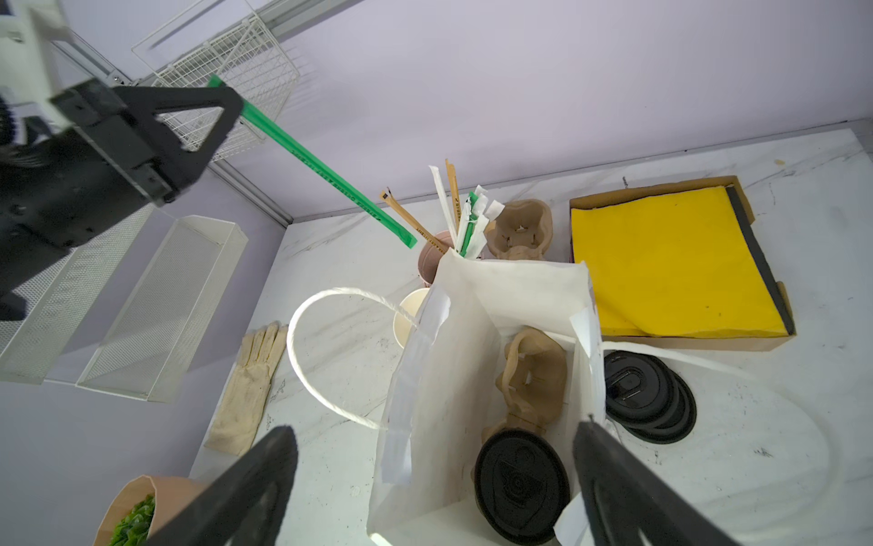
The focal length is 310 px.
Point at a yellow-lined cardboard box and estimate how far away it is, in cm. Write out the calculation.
Pixel: (671, 264)
Edge pixels: (669, 183), (689, 338)
Apparent size = √((689 − 669)² + (338 − 183)²) = 156 px
Physical size ≈ 21.1 cm
Distance from the camera = focal length × physical size / apparent size = 310 × 21.1 / 156 = 41.9 cm
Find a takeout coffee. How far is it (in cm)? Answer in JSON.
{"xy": [519, 482], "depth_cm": 28.8}
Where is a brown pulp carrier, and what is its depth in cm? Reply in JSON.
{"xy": [533, 373], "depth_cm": 43.6}
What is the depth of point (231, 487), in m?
0.069
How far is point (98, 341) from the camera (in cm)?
54.8
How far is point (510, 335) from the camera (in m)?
0.454
